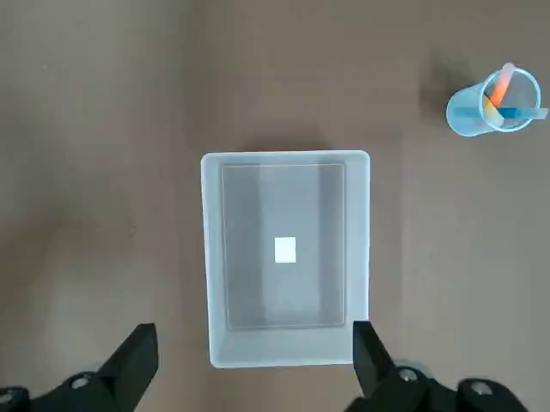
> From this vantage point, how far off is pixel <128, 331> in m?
Approx. 0.591 m.
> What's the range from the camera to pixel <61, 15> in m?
Approx. 0.535 m.
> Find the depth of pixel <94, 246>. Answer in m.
Approx. 0.574 m.
